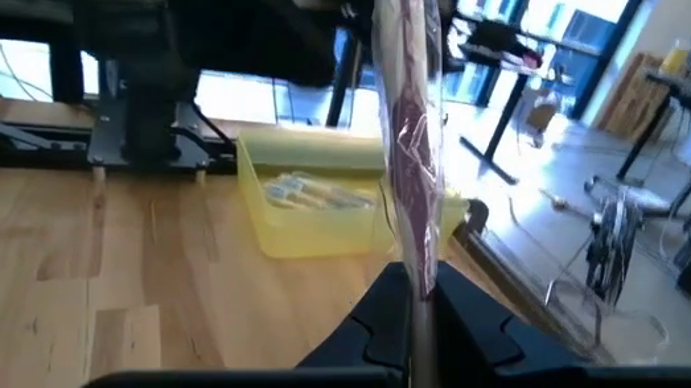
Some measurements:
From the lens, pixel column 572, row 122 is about 460.0 centimetres away.
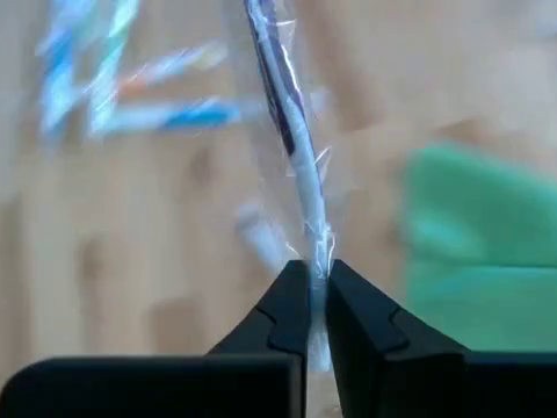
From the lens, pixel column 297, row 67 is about 32.6 centimetres away.
